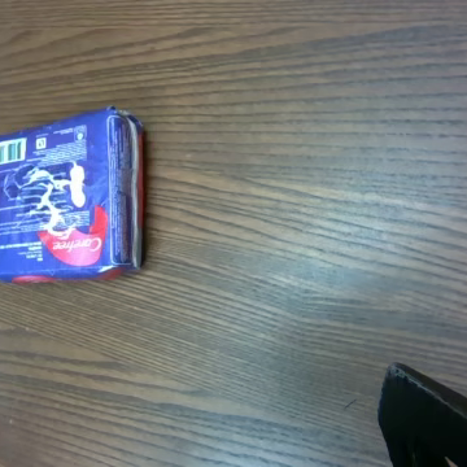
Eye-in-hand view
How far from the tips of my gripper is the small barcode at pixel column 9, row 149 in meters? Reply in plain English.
Something like 0.287 m.

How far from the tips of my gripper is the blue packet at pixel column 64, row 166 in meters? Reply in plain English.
Something like 0.242 m.

